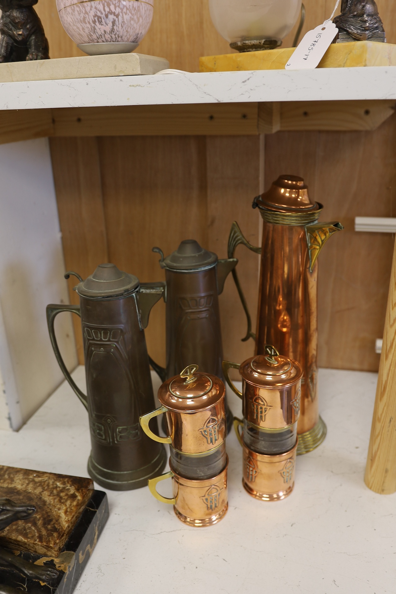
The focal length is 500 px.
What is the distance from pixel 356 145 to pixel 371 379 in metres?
0.47

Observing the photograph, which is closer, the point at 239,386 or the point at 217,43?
the point at 217,43

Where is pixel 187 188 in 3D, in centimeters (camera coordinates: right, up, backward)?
(-2, 21, -97)

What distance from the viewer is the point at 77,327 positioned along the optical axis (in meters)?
1.11

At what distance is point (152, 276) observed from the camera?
1.04 m

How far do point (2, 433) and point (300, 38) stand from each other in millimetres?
863

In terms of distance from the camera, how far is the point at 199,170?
3.12ft

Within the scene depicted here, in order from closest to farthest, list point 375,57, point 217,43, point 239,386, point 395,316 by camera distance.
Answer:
point 375,57 < point 395,316 < point 217,43 < point 239,386

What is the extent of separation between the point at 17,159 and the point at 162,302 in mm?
391

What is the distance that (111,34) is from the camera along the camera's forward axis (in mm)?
577

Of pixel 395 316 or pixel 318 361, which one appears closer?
pixel 395 316

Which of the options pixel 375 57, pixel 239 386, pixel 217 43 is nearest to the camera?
pixel 375 57

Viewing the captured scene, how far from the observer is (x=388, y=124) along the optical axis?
35.0 inches

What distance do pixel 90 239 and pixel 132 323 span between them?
15.1 inches

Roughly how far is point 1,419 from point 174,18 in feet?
2.51

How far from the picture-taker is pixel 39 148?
94 cm

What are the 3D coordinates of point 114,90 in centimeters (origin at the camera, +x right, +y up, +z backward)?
(-9, 23, -56)

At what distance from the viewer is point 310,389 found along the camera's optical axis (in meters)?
0.80

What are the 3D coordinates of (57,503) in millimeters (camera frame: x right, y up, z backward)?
(-187, -277, -666)

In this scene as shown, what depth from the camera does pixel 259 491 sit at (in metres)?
0.74

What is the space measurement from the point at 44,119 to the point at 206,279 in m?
0.44

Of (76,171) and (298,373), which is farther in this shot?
(76,171)

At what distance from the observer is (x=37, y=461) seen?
83 centimetres
